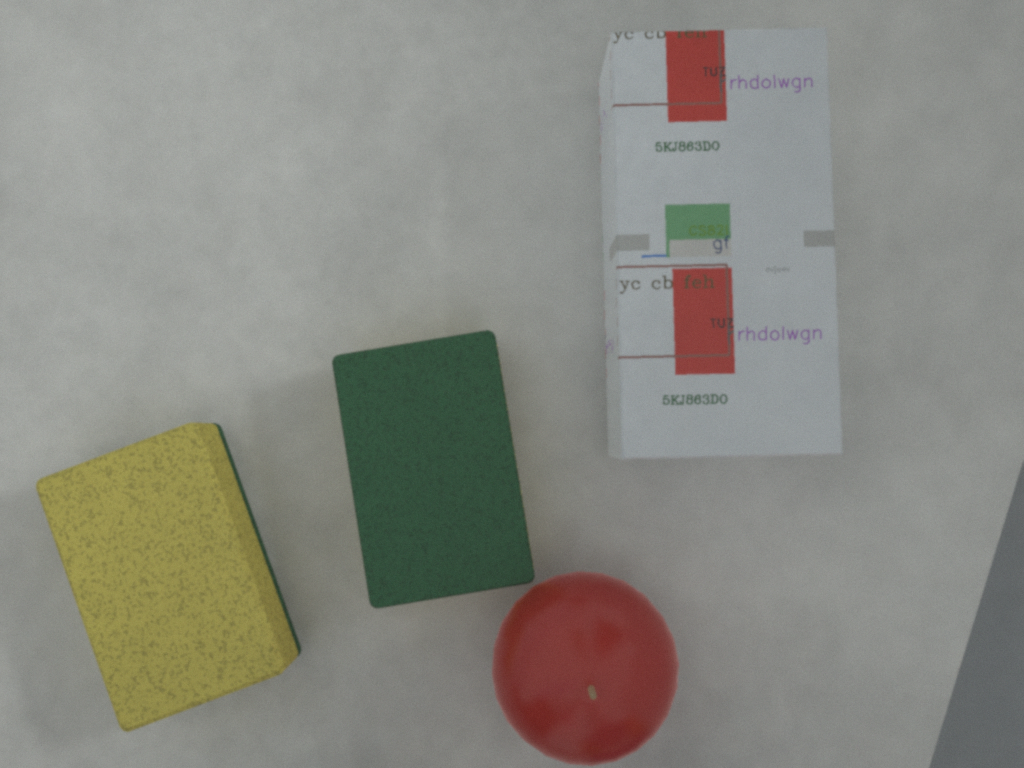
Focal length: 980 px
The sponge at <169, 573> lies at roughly sixteen inches from the camera.
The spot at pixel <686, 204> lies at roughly fifteen inches from the camera.
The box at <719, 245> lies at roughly fifteen inches from the camera.
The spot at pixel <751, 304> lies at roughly fifteen inches from the camera.
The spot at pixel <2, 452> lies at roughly seventeen inches from the camera.
